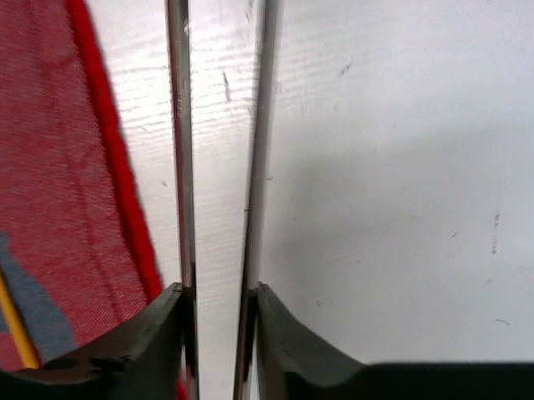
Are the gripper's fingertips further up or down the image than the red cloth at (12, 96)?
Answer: Down
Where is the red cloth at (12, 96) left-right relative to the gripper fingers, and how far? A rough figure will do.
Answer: Left 0.12 m
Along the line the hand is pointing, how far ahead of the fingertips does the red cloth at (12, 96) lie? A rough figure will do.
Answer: About 0.12 m
